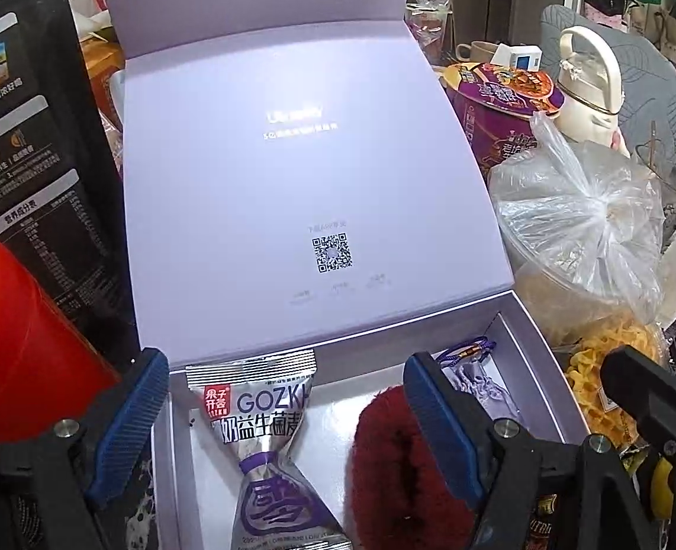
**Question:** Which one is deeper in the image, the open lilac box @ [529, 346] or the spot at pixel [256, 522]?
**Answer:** The open lilac box @ [529, 346]

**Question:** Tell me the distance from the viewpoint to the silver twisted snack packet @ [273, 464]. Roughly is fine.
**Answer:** About 0.15 metres

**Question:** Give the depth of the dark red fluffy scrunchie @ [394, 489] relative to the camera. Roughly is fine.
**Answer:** About 0.15 metres

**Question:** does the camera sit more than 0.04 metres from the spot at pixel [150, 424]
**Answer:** Yep

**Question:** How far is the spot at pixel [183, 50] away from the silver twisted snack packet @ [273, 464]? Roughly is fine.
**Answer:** About 0.27 metres

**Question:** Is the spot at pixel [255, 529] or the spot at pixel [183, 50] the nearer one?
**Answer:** The spot at pixel [255, 529]

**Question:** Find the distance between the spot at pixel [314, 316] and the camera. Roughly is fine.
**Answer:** About 0.19 metres

